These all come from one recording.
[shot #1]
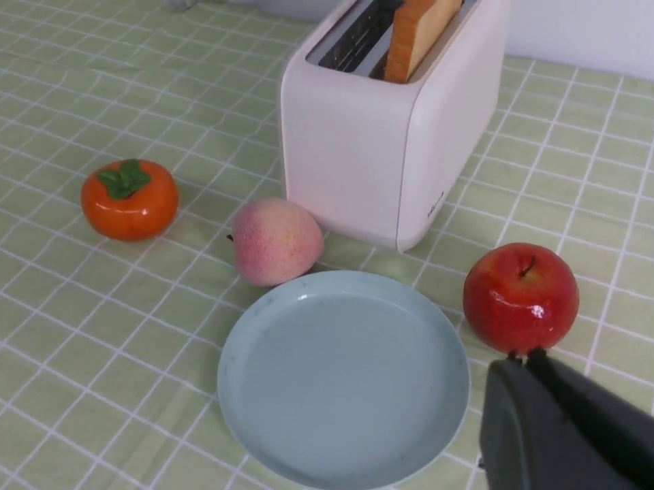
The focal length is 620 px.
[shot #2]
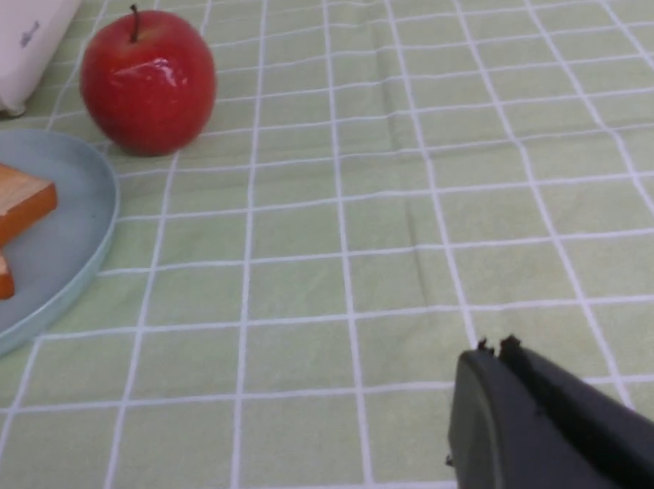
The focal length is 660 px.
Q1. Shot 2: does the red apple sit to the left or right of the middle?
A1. left

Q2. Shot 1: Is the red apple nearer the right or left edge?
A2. right

